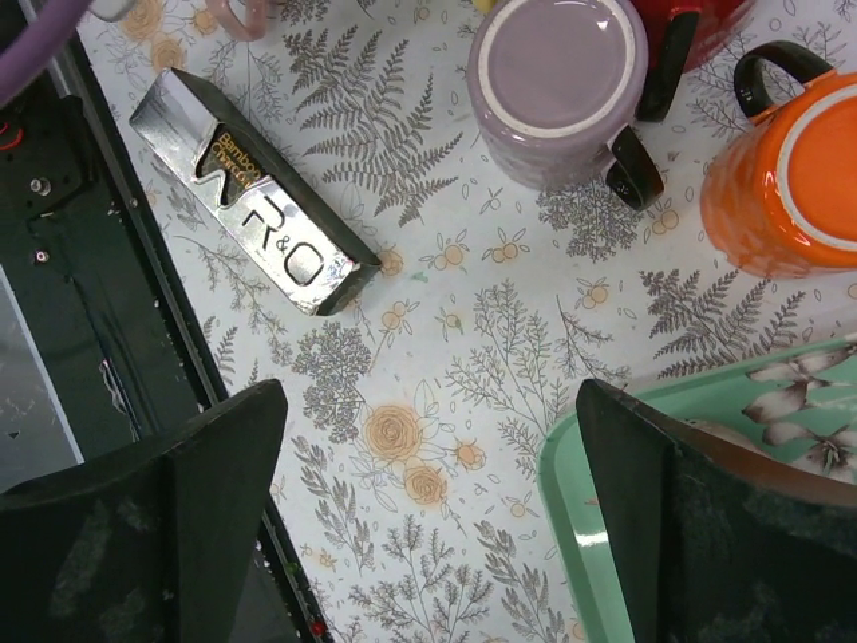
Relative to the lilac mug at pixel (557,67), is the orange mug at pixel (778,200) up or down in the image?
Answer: down
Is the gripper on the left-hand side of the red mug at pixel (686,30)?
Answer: yes
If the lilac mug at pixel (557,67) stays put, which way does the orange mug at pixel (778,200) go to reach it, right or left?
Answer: left
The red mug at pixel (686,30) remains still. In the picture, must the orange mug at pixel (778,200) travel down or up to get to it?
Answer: up
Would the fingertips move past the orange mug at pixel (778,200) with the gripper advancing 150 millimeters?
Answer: yes
